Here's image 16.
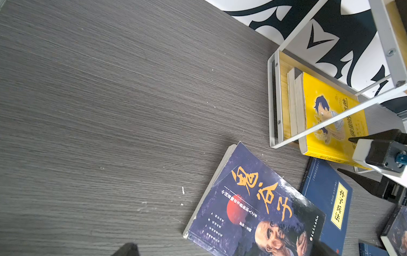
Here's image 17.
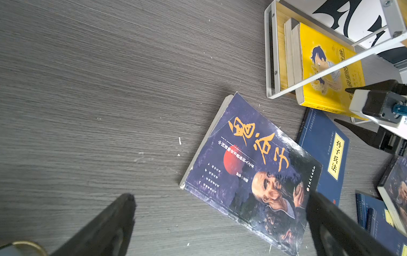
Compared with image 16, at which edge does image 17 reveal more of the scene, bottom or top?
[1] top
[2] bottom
[2]
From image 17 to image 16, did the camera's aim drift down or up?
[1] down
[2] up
[2]
